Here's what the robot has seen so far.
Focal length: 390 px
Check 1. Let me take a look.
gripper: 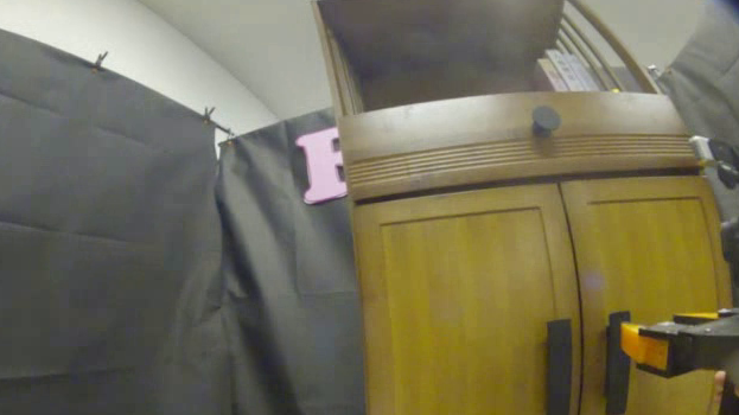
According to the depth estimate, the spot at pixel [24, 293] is 28 in from the camera.
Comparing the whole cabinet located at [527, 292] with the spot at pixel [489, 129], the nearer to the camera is the whole cabinet located at [527, 292].
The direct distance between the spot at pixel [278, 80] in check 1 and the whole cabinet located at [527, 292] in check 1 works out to 124 in.
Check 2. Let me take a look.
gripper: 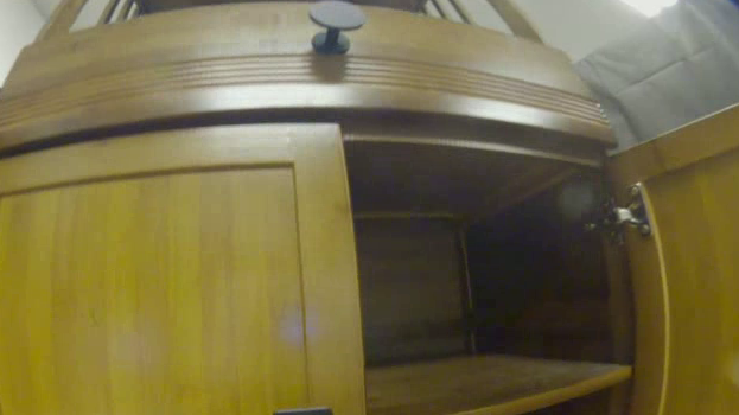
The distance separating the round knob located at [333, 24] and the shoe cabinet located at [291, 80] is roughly 3 in.
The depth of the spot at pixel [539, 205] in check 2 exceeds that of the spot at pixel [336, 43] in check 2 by 8 in.
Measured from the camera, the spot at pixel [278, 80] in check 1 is 124 in away.
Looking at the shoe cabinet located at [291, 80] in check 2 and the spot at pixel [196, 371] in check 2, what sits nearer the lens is the spot at pixel [196, 371] in check 2.
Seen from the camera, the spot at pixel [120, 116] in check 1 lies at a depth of 52 in.
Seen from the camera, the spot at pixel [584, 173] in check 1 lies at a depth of 23 in.
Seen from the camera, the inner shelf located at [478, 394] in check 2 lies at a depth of 12 in.
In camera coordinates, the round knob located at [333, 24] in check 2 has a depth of 12 in.
